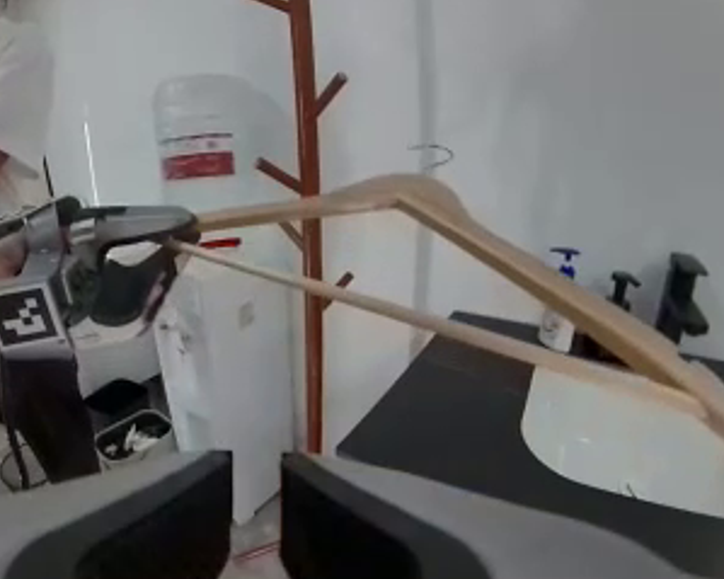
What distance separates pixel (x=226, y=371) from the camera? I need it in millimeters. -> Maybe 865 mm.
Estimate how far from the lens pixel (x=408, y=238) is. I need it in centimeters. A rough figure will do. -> 80 cm.
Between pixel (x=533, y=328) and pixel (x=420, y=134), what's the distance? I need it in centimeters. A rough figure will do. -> Around 44 cm, point to point.
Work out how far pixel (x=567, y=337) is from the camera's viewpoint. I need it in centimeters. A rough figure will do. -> Around 61 cm.
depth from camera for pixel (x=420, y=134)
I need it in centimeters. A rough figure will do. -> I'd estimate 72 cm.
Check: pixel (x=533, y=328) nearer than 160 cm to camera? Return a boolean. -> true
